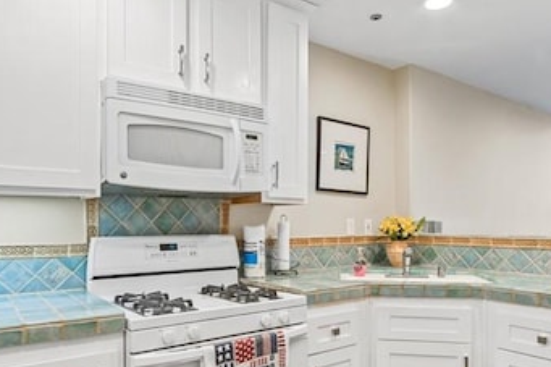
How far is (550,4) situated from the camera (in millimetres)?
2563

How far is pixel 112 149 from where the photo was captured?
178 centimetres

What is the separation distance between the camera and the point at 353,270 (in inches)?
111

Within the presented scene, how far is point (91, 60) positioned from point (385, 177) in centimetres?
219

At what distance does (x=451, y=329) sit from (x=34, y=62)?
83.0 inches

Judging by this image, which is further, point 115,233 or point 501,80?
point 501,80

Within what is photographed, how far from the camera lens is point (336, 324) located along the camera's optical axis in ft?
6.80

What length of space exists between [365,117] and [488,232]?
5.31 feet

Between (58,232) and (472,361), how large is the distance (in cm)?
200

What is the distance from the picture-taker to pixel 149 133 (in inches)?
74.6

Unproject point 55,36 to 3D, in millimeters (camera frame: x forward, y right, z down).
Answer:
(1749, -824, -537)

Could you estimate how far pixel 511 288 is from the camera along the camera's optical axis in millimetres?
2047

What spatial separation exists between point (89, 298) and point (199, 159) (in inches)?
29.2

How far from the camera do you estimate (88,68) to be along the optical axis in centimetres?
181

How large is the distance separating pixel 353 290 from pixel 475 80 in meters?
2.37

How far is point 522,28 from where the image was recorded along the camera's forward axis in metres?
2.84

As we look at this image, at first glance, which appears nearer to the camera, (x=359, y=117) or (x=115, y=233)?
(x=115, y=233)

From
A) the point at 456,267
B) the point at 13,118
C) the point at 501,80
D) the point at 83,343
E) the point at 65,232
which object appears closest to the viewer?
the point at 83,343

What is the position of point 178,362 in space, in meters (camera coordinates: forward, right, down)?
(1.48, -0.33, 0.62)

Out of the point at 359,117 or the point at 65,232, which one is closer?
the point at 65,232

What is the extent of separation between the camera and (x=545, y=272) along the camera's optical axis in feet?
8.36

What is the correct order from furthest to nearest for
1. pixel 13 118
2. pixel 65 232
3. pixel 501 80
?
pixel 501 80 → pixel 65 232 → pixel 13 118

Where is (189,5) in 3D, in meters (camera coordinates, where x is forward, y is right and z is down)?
(2.13, -0.39, -0.78)
